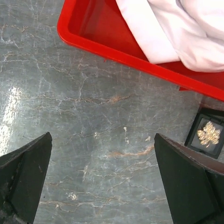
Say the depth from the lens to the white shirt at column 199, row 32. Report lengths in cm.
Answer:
29.6 centimetres, roughly.
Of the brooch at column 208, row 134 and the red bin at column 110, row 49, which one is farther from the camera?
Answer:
The farther one is the brooch.
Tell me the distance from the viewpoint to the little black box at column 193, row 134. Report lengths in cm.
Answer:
That's 34.5 centimetres.
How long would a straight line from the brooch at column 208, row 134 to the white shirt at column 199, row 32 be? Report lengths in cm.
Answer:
About 17.9 centimetres apart.
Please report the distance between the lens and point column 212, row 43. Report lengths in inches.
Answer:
11.3 inches from the camera.
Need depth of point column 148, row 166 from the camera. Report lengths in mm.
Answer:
Approximately 345 millimetres.
